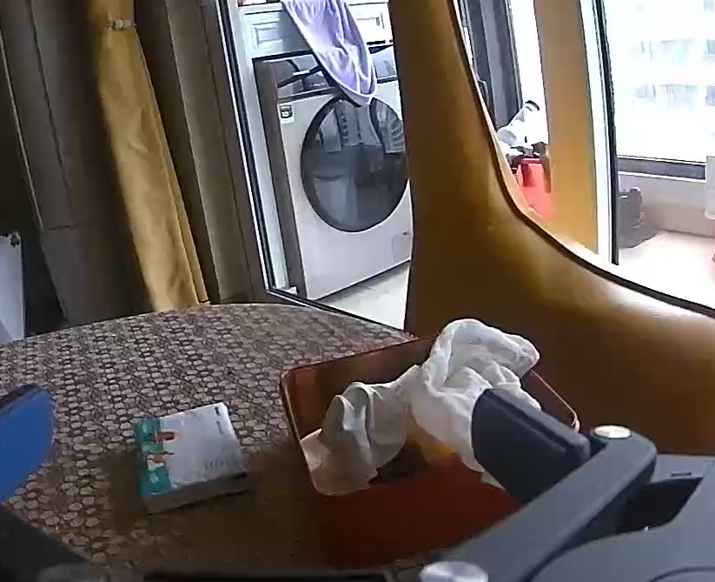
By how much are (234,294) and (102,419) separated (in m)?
1.382

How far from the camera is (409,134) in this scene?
3.181ft

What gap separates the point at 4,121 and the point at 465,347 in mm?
1898

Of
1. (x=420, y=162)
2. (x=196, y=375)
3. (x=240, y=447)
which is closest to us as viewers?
(x=240, y=447)

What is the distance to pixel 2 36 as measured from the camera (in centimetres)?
162.9

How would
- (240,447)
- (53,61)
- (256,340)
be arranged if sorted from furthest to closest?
(53,61) → (256,340) → (240,447)

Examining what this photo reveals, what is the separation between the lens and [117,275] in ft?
6.379

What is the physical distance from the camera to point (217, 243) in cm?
189.5

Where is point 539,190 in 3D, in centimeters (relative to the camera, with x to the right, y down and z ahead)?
(72.2, -38.4, 246.3)

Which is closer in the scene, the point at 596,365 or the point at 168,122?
the point at 596,365

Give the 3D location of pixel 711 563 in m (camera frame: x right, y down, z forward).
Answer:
(0.040, 0.030, 0.059)

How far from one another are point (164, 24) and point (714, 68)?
196.3cm

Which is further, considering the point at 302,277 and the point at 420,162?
the point at 302,277

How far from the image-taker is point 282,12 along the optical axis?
6.272 feet

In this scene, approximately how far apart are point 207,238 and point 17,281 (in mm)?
644

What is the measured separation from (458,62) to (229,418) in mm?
612

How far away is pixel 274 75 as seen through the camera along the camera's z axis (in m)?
1.884

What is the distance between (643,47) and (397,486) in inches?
95.82

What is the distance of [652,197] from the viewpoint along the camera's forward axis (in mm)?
2362

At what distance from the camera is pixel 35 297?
1.993 metres

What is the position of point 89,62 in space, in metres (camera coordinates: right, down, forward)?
(-0.774, -0.666, 1.689)

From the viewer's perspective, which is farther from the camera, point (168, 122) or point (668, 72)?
point (668, 72)

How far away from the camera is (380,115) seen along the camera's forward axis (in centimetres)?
219.0
